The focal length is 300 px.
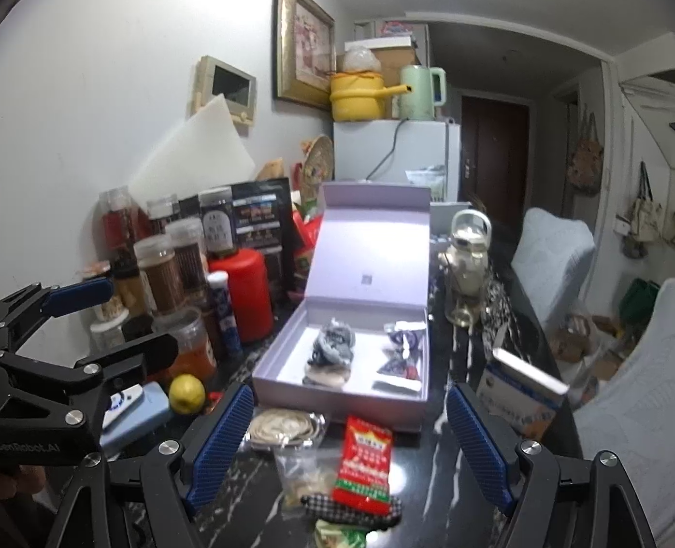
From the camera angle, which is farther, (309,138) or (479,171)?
(479,171)

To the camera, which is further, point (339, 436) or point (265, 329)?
point (265, 329)

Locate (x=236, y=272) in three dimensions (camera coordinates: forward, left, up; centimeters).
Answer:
(46.6, 16.3, 0.5)

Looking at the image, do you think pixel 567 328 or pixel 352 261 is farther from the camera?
pixel 567 328

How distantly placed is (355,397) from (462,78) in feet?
12.008

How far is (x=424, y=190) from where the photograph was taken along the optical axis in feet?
1.865

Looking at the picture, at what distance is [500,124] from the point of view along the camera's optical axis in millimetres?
3081

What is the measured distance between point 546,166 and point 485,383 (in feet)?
11.687

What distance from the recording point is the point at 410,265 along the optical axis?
21.37 inches

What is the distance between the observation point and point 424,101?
100.4 cm

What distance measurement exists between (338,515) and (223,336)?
34.5 cm

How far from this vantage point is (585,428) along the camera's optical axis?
400 millimetres

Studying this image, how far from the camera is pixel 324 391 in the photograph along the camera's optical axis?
334 mm

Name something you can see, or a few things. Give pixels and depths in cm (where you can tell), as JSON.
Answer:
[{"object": "bagged cord coil", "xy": [281, 426]}, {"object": "clear bag", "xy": [303, 482]}, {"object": "silver-blue foil packet", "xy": [402, 356], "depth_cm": 40.6}, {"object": "open lilac box", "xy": [337, 404], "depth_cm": 33.7}, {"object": "red snack packet", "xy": [364, 462], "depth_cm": 25.6}]

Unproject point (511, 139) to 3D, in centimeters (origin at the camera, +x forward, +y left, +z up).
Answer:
(308.8, -219.8, 180.8)

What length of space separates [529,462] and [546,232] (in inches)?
35.99

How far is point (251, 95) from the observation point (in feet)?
2.327

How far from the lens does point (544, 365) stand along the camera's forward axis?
416 mm
